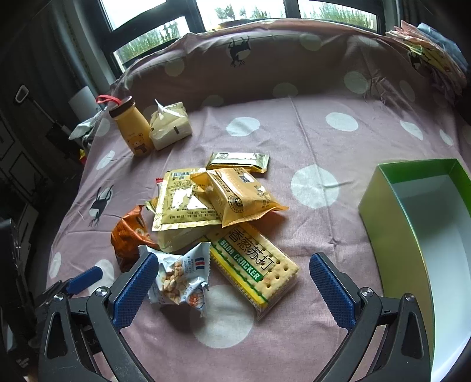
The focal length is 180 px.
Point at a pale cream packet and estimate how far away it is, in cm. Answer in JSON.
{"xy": [255, 162], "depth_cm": 25.7}
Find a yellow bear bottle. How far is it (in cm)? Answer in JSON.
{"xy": [134, 127], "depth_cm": 32.6}
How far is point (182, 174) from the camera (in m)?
0.26
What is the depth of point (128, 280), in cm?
7.5
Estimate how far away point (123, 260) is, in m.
0.18
